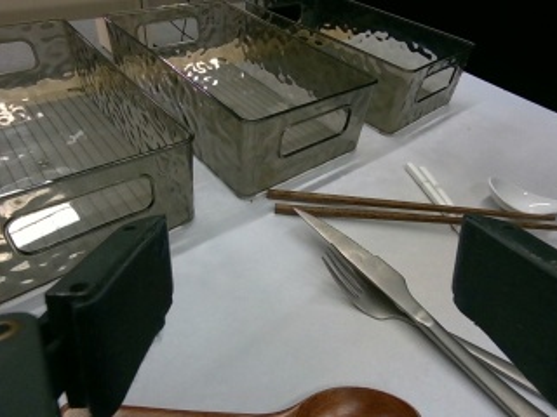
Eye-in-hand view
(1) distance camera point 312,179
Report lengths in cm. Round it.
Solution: approximately 35 cm
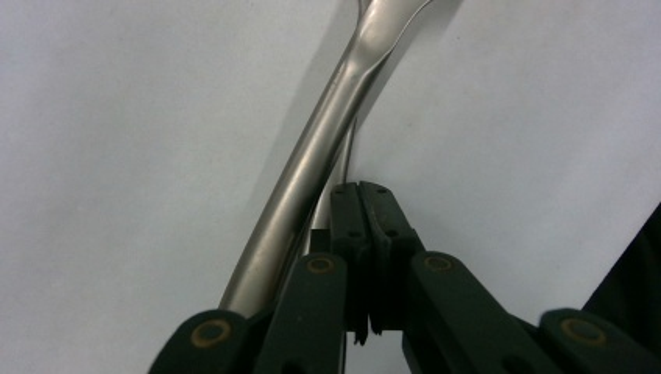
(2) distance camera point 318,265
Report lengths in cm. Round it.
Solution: approximately 7 cm
